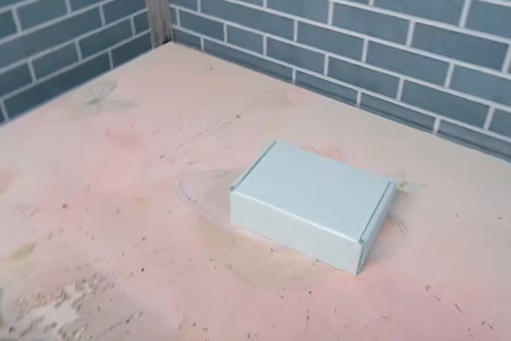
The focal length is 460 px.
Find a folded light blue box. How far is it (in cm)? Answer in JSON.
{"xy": [309, 207], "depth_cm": 46.2}
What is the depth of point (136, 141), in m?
0.624
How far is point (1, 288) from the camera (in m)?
0.444
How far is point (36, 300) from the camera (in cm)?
43.3
